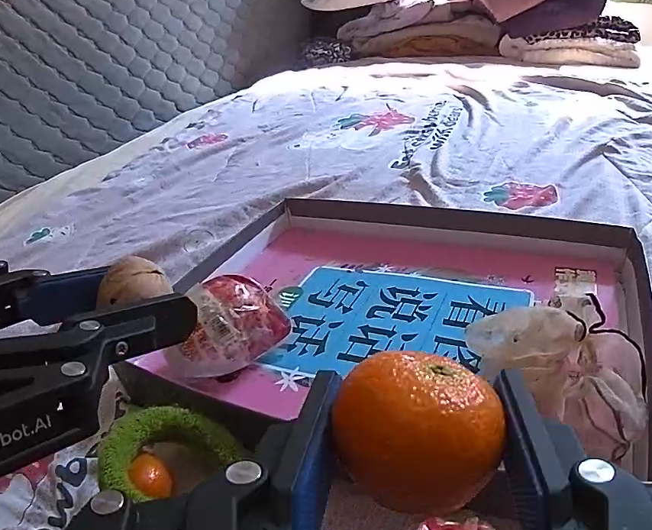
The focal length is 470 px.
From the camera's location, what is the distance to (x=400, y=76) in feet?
2.875

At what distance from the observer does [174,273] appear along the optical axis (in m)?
0.391

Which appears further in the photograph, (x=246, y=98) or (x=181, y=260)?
(x=246, y=98)

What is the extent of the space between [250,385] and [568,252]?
0.244 m

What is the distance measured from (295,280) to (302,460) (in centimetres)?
27.6

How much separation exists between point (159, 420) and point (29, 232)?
1.444 ft

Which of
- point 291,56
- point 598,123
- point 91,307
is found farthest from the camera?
point 291,56

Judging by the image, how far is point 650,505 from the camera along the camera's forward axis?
0.183ft

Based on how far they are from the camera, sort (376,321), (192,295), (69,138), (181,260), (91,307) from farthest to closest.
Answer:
(69,138) > (181,260) > (376,321) > (192,295) > (91,307)

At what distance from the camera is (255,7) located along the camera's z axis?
1.172 meters

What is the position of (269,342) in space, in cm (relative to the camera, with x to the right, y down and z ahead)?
(-3.4, 4.5, 27.5)

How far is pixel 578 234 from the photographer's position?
1.019ft

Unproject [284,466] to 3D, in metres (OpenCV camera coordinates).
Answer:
(-0.009, 0.038, 0.083)

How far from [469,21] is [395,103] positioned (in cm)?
64.7

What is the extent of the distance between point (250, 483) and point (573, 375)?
16.1 centimetres

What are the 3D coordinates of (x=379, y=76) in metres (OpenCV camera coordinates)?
(0.096, -0.380, 0.892)

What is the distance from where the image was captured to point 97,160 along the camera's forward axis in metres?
0.772

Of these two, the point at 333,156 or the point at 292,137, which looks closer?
the point at 333,156

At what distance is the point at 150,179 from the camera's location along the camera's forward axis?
1.980ft

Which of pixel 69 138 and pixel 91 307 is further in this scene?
pixel 69 138

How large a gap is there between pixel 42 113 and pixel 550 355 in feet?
2.892

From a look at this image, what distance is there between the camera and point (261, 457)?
0.286 ft

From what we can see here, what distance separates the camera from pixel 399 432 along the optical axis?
90mm
